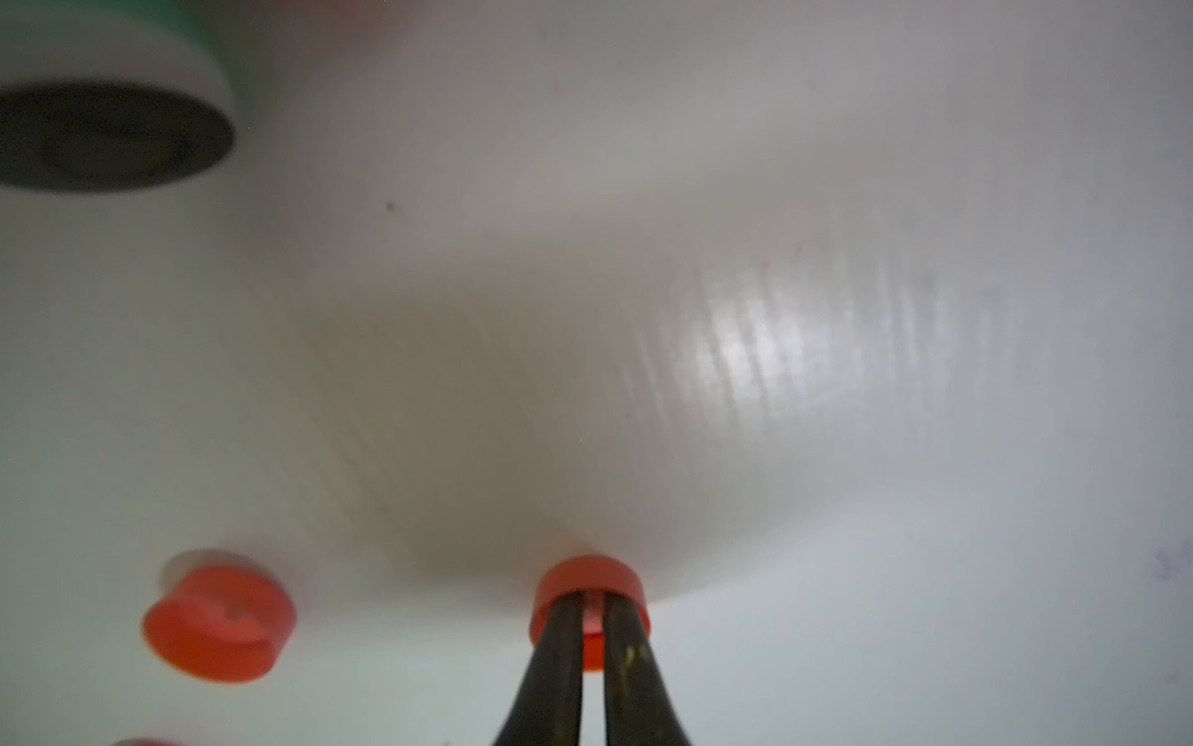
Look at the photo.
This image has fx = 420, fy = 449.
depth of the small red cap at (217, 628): 3.6 in
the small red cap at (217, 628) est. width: 1.0 in
